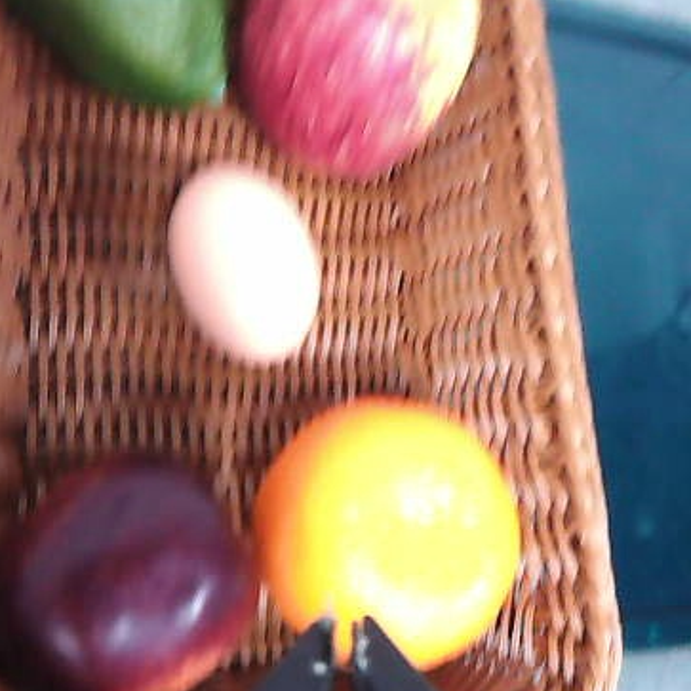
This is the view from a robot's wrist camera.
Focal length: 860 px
How far is the pale egg at pixel (244, 263) to the dark red plum-like fruit at pixel (117, 587)? A rough figure will do. 4 inches
would the dark red plum-like fruit at pixel (117, 587) be more than 1 inch across yes
Is the dark red plum-like fruit at pixel (117, 587) nearer to the camera than the green fruit at pixel (128, 31), or the other way round? the dark red plum-like fruit
